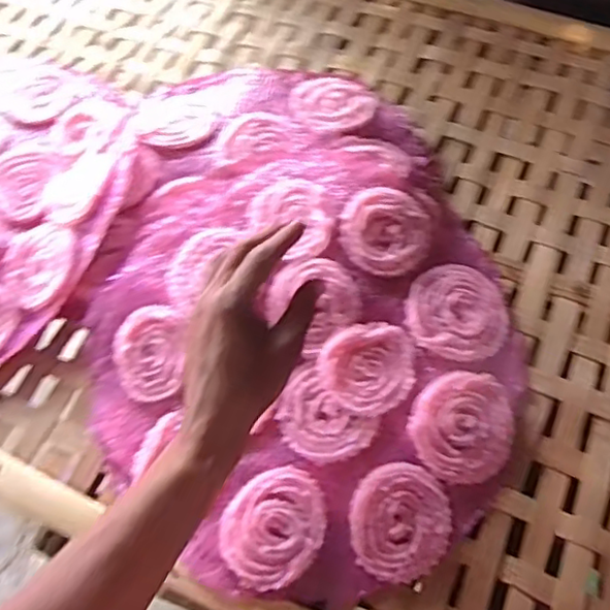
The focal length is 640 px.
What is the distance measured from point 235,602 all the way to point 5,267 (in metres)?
0.340

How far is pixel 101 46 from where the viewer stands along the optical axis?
72.7cm

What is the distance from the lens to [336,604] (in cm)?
48.5

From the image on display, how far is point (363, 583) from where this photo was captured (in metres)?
0.483

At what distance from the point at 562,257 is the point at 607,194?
0.255ft

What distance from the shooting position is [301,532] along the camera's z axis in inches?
19.47

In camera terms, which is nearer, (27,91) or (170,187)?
(170,187)

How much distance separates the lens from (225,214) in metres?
0.581

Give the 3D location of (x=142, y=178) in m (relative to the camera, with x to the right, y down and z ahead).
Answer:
(-0.144, -0.120, 0.611)

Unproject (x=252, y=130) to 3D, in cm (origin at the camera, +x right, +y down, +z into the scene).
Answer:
(-4.8, -17.1, 61.9)

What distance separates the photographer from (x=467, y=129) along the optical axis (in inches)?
23.52

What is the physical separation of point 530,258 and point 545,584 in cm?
24.8

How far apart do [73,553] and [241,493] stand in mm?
117

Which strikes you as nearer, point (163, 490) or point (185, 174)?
point (163, 490)

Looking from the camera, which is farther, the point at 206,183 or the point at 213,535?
the point at 206,183

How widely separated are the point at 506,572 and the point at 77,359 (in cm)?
38.2

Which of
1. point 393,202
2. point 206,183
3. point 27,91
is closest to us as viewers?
point 393,202

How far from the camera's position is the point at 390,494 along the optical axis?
0.491 m

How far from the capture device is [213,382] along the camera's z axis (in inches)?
17.09

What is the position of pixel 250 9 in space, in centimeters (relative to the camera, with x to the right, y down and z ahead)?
(-6.1, -33.5, 70.5)

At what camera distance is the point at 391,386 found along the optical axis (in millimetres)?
513

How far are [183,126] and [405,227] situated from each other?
249 millimetres

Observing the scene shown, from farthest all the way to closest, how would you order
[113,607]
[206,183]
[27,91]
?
[27,91] → [206,183] → [113,607]
